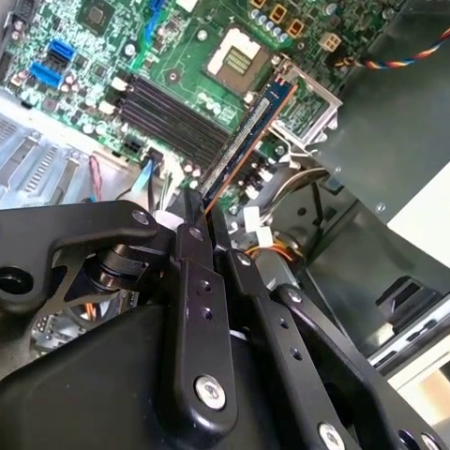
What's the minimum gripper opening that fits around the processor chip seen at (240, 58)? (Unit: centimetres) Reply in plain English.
The processor chip seen at (240, 58) is roughly 4.1 centimeters across.
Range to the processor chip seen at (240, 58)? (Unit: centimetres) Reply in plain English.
The processor chip seen at (240, 58) sits 30.0 centimeters from the camera.
